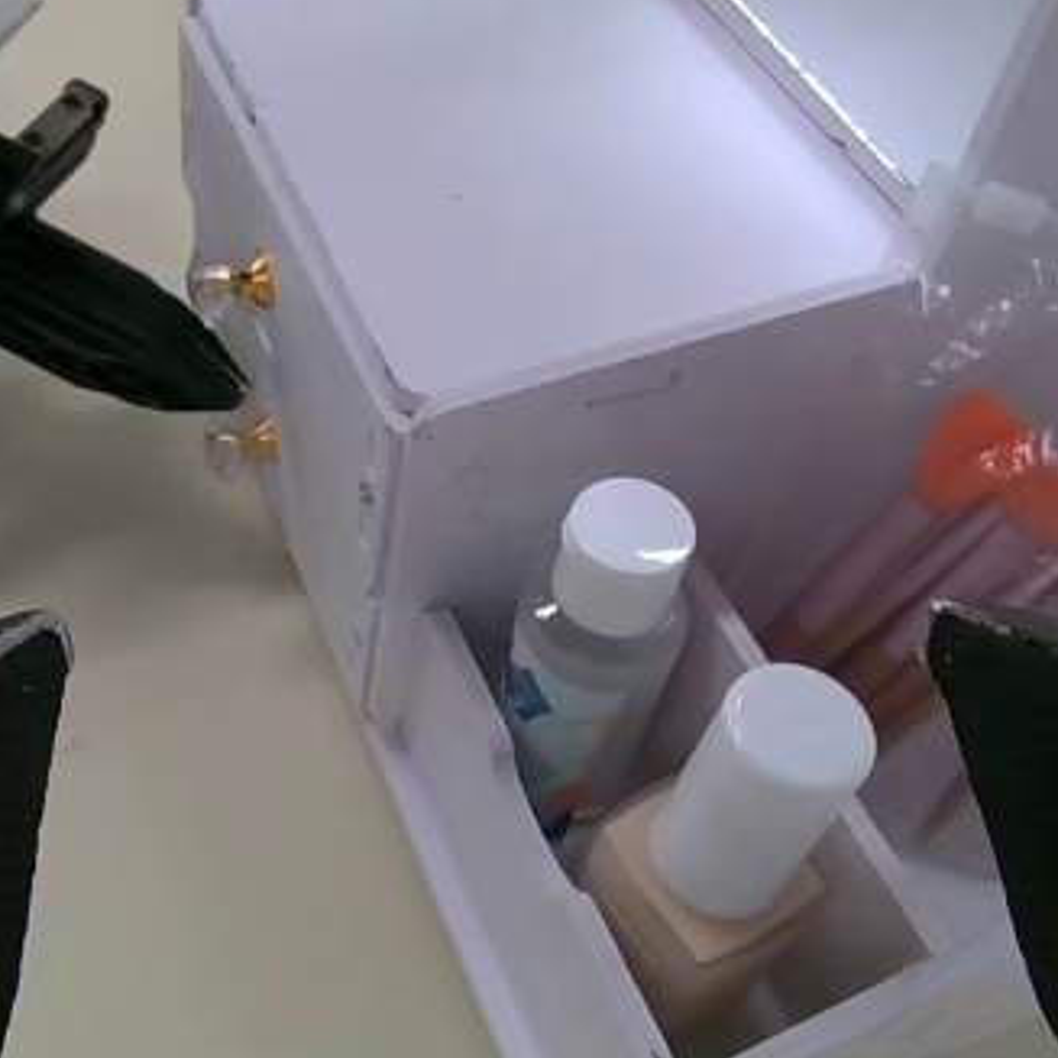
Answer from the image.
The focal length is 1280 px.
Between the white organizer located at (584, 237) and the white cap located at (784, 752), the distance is 12.0 cm.
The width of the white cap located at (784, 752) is 2.3 cm.
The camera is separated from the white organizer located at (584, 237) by 26.5 cm.
